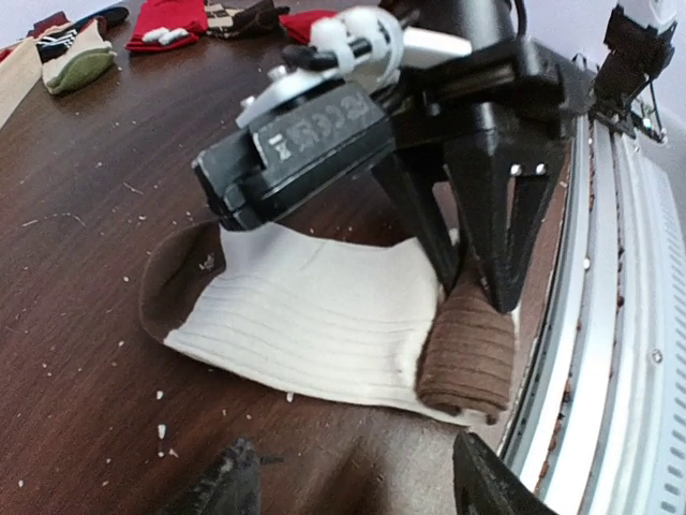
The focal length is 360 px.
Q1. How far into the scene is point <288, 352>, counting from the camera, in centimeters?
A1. 14.4 cm

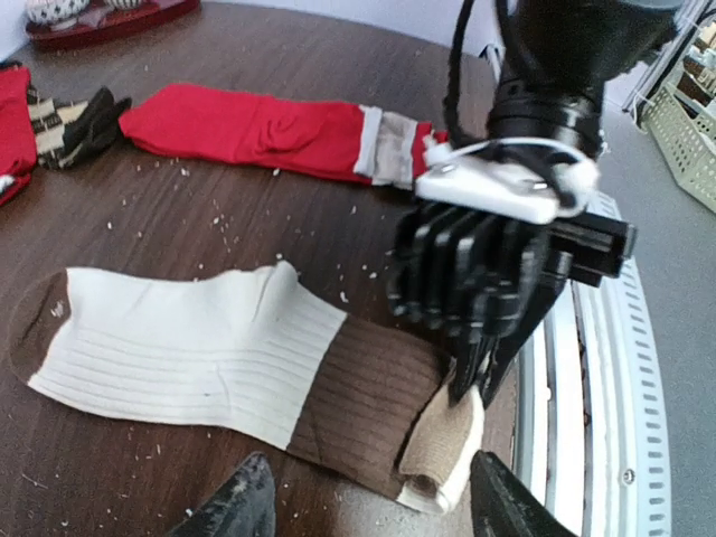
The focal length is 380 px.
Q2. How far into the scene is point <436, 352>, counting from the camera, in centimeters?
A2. 20.3 cm

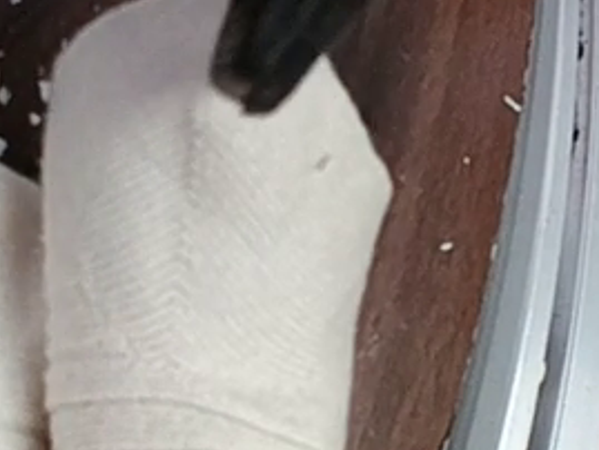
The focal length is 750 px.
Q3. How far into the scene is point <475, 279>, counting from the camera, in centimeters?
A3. 16.9 cm

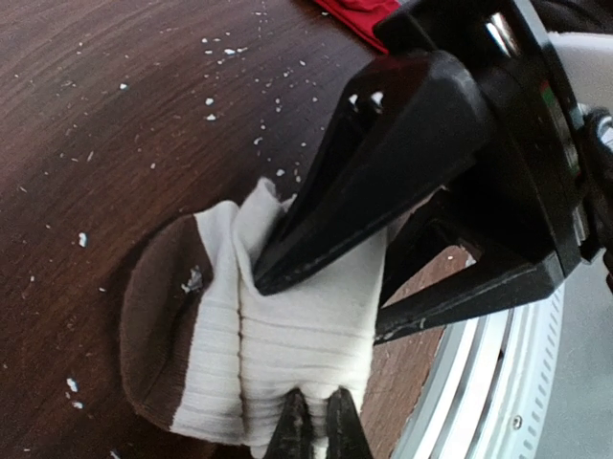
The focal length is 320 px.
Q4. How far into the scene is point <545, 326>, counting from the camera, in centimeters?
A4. 20.6 cm

